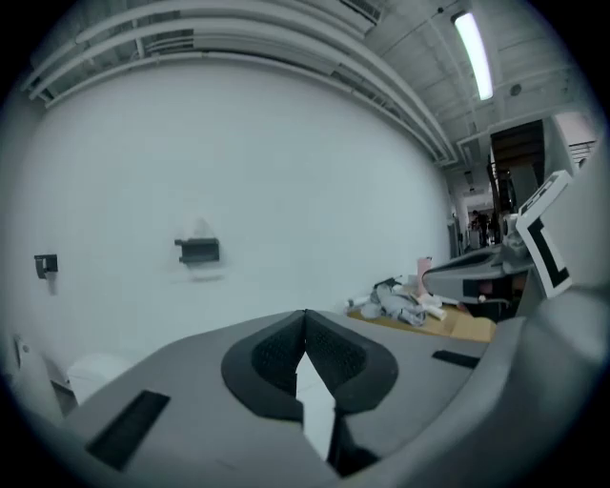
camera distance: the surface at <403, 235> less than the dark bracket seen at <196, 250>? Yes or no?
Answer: no
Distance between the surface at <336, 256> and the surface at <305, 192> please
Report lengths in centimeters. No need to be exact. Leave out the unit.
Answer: 44
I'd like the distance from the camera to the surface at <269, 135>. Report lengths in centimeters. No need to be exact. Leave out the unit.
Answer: 73
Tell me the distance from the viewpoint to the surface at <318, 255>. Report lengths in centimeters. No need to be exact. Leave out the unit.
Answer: 83
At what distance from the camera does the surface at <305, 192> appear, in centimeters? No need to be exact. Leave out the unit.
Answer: 81
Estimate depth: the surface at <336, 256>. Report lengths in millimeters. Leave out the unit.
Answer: 882
